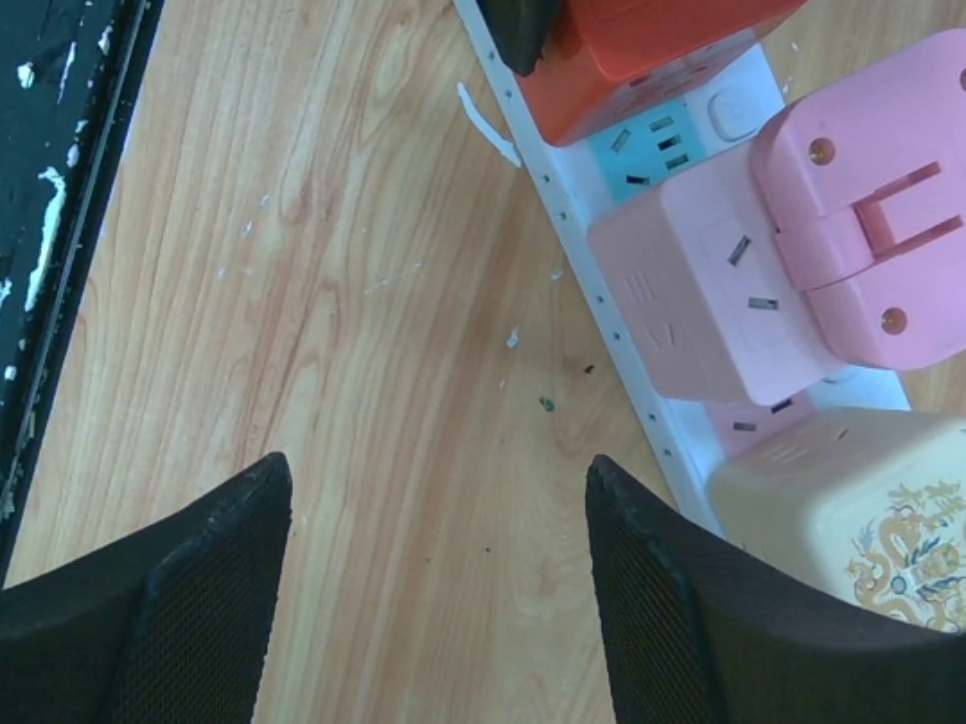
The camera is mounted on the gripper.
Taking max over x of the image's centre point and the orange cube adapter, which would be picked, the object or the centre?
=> the object
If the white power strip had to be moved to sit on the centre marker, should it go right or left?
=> left
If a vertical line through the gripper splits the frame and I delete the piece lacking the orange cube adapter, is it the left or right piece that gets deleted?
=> left
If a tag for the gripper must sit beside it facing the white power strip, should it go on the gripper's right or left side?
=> right
